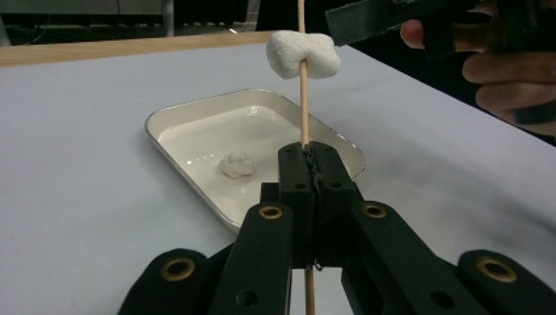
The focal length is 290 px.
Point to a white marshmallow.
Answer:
(302, 54)

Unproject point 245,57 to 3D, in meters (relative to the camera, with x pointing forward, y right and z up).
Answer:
(0.425, -0.048, 0.151)

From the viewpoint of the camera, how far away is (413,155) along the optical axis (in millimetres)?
318

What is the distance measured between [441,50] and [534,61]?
0.052 meters

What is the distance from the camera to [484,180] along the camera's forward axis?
0.311 m

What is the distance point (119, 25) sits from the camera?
1.804 m

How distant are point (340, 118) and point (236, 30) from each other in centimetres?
235.1

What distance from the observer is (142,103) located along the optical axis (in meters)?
0.280

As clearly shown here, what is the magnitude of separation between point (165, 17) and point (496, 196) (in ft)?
5.808

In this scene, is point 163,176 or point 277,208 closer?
point 277,208

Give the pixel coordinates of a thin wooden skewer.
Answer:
[303,112]

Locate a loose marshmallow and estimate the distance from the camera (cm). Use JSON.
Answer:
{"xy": [236, 163], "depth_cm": 22.4}

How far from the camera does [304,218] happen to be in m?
0.078

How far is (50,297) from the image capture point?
13.9 cm

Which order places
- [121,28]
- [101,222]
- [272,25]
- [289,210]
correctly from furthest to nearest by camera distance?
[121,28] > [272,25] > [101,222] > [289,210]

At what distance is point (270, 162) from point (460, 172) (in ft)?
0.716

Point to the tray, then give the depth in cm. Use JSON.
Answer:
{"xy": [197, 109], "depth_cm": 26.9}

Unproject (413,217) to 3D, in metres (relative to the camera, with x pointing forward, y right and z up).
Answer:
(0.241, 0.115, -0.050)

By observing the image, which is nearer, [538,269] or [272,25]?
[538,269]

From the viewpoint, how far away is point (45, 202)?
0.176 m

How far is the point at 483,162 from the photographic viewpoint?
34.1 centimetres
